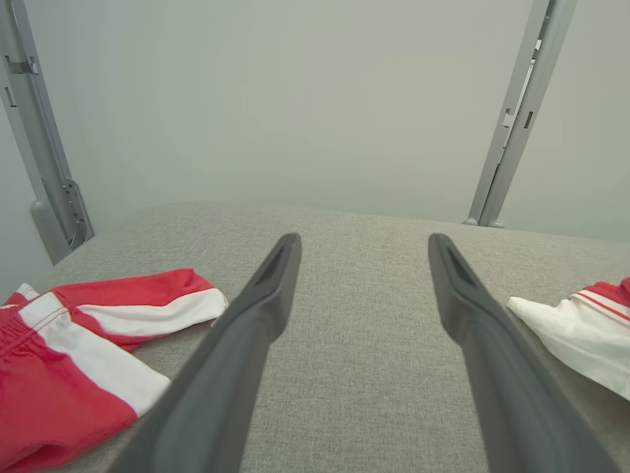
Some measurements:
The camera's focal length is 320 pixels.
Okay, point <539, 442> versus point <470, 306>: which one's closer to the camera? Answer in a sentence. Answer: Between point <539, 442> and point <470, 306>, the one that comes first in depth is point <539, 442>.
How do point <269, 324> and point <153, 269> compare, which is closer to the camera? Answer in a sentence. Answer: When point <269, 324> and point <153, 269> are compared by distance to the camera, the closer is point <269, 324>.
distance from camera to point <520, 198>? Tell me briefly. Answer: The z-distance from the camera to point <520, 198> is 70.6cm.
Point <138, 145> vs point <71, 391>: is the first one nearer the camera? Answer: No.
